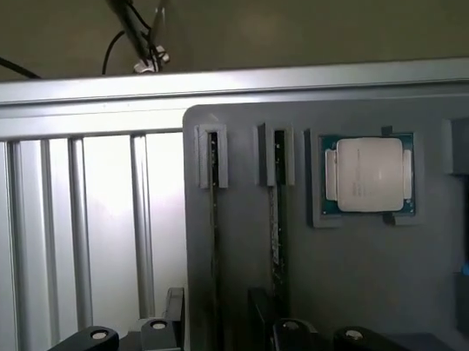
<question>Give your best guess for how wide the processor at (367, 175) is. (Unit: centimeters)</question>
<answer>Approx. 5.2 cm.</answer>
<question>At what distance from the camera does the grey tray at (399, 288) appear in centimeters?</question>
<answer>Approx. 20.6 cm.</answer>
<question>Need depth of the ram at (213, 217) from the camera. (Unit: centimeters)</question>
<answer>Approx. 19.9 cm.</answer>
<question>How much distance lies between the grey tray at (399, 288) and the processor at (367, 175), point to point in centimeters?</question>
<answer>Approx. 7.5 cm.</answer>
